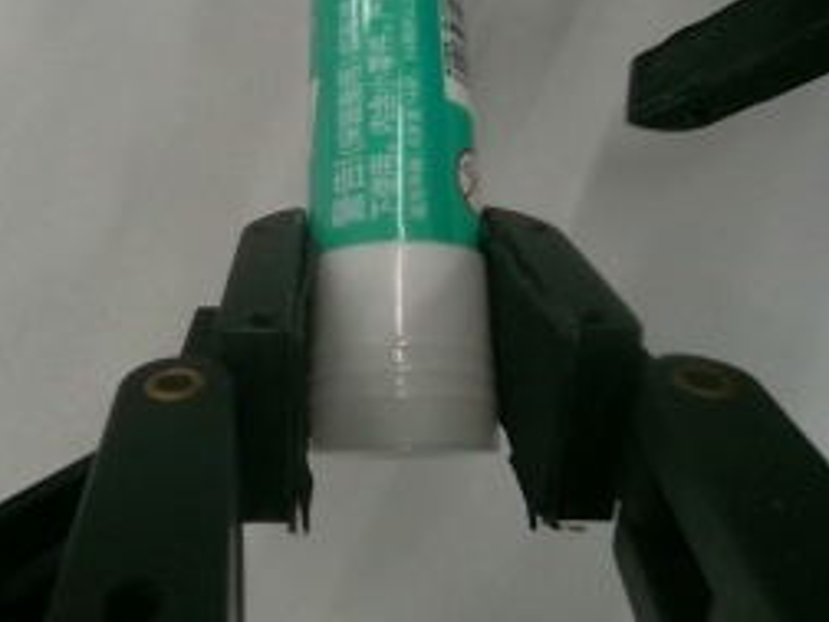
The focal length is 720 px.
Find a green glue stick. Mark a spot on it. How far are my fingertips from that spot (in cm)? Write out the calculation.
Where the fingertips would meet: pixel (380, 274), depth ≈ 11.4 cm
Green glue stick: pixel (389, 113), depth ≈ 8.5 cm
Ahead = object depth - fingertip depth = 8.5 - 11.4 = -2.9 cm
Right of the fingertips ≈ -0.1 cm
Down from the fingertips ≈ -2.1 cm
Distance = √(ahead² + right² + down²) = √((-2.9)² + (-0.1)² + (-2.1)²) = 3.6 cm
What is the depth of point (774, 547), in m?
0.05
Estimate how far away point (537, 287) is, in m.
0.08
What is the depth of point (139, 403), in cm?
6.6
